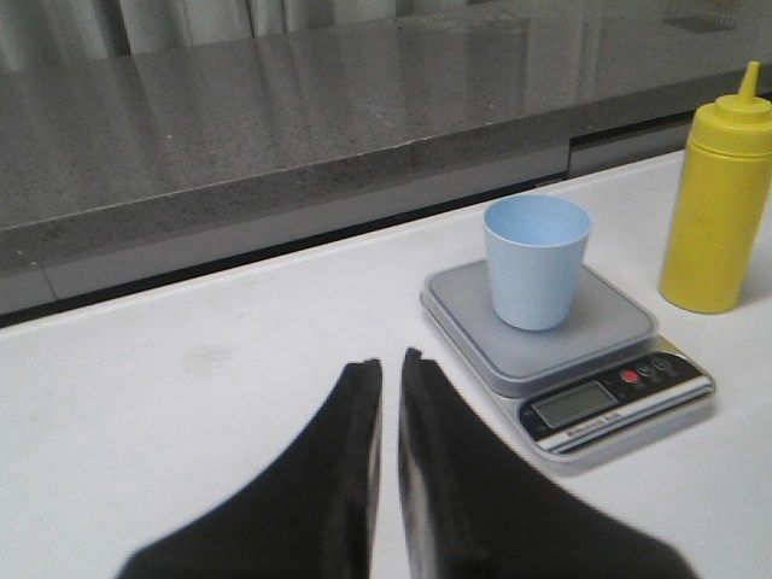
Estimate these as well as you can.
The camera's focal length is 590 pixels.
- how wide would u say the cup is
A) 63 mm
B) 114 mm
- A
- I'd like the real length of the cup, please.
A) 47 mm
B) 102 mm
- B
